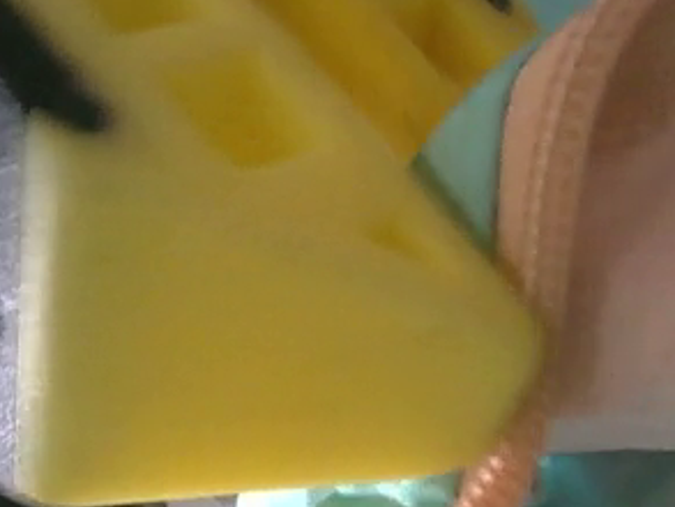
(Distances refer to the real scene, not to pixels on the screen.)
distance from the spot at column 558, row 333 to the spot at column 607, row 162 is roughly 16 mm
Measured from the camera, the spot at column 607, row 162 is 77 mm away.
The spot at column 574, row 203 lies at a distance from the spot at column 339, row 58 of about 29 mm.
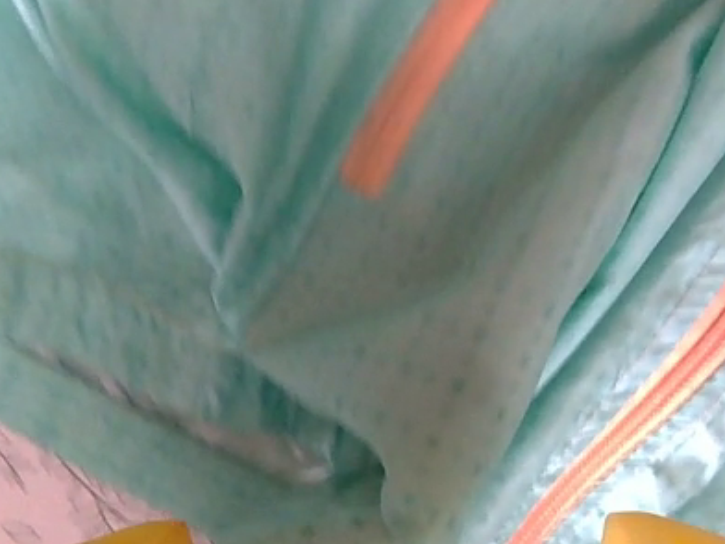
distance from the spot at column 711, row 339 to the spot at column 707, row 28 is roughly 72 mm
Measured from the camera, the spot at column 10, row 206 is 165 mm away.
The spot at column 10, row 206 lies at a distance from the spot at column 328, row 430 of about 92 mm.
